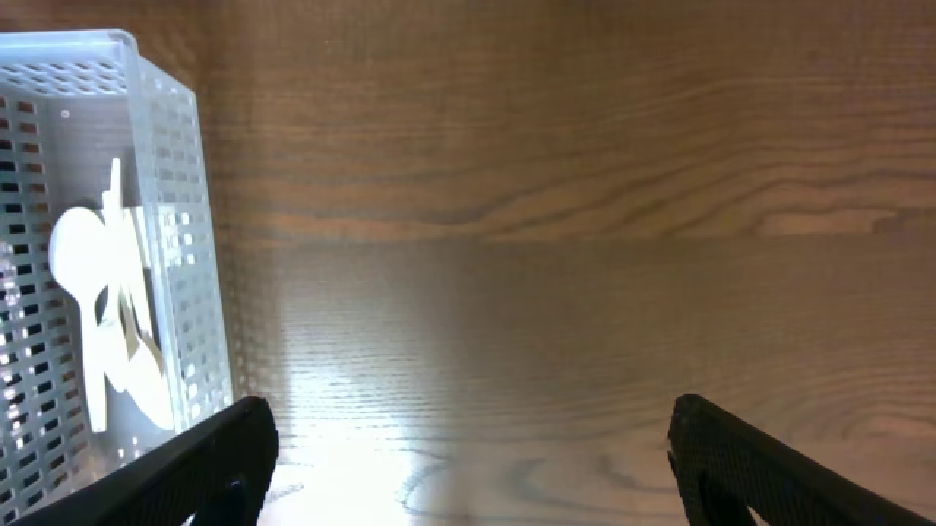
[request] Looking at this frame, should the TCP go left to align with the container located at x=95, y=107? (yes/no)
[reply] yes
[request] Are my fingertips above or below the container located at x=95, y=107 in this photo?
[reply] below
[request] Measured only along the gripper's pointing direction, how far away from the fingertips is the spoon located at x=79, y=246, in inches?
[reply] 9.2 in
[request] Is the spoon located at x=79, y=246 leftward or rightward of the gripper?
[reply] left
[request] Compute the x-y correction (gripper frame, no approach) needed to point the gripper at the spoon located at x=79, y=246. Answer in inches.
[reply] 10.8 in to the left, 2.3 in down
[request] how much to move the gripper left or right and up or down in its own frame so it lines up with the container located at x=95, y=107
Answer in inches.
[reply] 10.3 in to the left, 1.3 in up
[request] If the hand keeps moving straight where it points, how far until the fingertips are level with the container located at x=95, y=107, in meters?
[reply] 0.274 m
